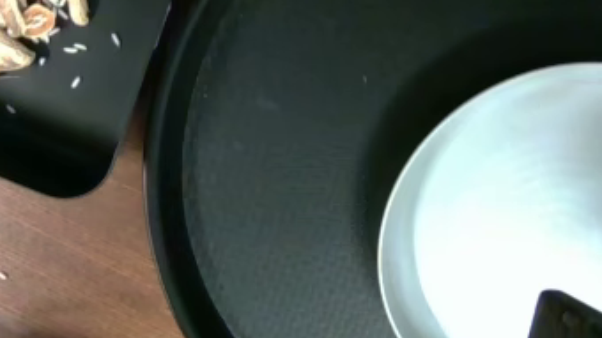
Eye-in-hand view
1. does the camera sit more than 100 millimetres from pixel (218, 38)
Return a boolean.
true
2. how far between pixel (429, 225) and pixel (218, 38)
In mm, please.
Taking depth into account, pixel (429, 225) and pixel (218, 38) are 143 millimetres apart.
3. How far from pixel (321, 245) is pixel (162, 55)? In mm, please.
A string stretched from pixel (162, 55) to pixel (321, 245) would measure 129 millimetres.
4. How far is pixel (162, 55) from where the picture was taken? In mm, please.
Pixel (162, 55) sits 284 millimetres from the camera.
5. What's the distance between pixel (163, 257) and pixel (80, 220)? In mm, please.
Pixel (163, 257) and pixel (80, 220) sit about 55 millimetres from each other.
